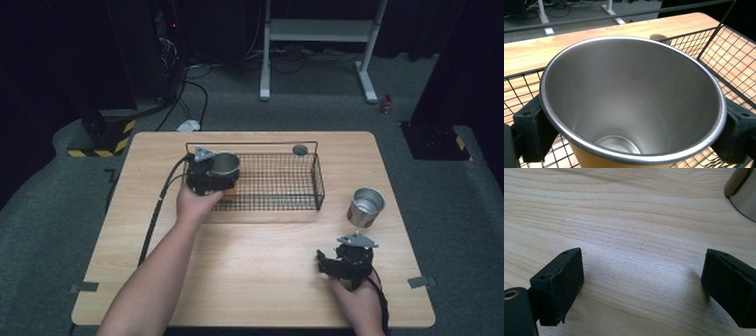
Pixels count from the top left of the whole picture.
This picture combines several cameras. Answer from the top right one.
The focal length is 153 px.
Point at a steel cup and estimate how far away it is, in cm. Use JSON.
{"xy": [633, 101], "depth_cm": 12.2}
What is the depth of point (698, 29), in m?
0.404
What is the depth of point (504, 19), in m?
1.425
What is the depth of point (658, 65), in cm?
10.0
